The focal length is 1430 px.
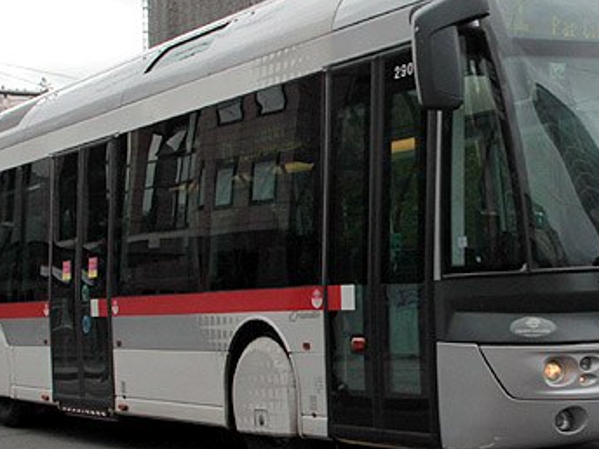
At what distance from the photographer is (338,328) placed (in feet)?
28.3

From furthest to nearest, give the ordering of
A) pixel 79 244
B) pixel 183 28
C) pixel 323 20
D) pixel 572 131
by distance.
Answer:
pixel 183 28, pixel 79 244, pixel 323 20, pixel 572 131

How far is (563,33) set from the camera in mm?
7778

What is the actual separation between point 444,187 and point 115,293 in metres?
4.61

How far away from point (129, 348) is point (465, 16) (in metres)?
5.18

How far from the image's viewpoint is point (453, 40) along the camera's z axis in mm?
7210

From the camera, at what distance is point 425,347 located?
25.8 ft

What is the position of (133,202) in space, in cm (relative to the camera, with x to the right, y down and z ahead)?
(-130, -17, 1141)

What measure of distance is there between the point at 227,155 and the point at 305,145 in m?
1.11

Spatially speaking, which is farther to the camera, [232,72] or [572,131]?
[232,72]

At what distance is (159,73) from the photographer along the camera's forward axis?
36.9 ft

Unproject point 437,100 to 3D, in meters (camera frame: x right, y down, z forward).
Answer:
(0.69, -0.62, 7.15)

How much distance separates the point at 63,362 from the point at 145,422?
68.8 inches

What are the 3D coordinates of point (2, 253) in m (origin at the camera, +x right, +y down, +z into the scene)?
(-2.90, 0.28, 14.33)

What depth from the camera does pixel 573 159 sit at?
7.45m

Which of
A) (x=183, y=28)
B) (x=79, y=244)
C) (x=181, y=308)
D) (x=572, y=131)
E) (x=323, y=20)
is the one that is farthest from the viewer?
(x=183, y=28)

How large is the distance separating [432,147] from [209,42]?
10.9 ft

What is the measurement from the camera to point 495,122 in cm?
749

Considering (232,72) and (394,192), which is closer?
(394,192)

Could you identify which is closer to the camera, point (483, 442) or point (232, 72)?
point (483, 442)

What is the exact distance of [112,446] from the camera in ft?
40.9

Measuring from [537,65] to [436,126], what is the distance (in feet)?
2.12

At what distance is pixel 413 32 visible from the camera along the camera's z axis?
24.5 ft
